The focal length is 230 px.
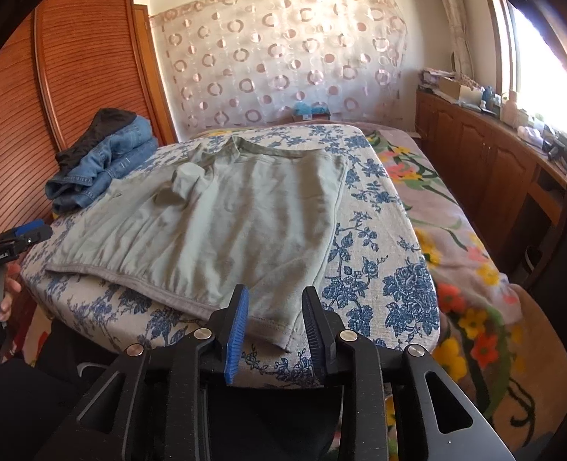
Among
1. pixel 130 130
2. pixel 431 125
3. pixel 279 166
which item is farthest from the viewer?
pixel 431 125

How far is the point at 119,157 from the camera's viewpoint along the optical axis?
0.401m

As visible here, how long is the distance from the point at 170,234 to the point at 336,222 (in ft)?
0.550

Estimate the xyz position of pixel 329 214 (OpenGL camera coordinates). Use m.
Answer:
(0.043, 0.015, -0.207)

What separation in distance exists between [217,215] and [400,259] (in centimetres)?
18.5

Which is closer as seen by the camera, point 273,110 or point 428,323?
point 428,323

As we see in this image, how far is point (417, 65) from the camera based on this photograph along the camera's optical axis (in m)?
1.363

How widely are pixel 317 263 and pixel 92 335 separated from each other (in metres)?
0.235

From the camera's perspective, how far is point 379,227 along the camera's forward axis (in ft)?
0.657

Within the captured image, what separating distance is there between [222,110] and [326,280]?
2.243 m

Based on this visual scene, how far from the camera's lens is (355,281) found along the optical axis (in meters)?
0.161

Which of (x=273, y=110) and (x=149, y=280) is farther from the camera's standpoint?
(x=273, y=110)

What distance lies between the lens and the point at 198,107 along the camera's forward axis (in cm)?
194.3

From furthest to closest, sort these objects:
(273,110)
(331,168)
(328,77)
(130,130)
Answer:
(273,110) > (328,77) > (130,130) > (331,168)

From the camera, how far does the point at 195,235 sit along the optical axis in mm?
211

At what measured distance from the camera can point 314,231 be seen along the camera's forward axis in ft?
0.630

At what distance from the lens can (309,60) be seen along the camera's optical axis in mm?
1569

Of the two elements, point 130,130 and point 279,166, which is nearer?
point 279,166

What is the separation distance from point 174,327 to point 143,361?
0.099 metres

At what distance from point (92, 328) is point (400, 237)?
1.009 feet

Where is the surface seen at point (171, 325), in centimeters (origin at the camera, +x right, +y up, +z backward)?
(-8.4, -7.2, -14.6)

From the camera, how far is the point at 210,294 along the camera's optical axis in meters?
0.162

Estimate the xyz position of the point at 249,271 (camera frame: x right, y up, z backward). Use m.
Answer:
(-0.026, -0.031, -0.171)
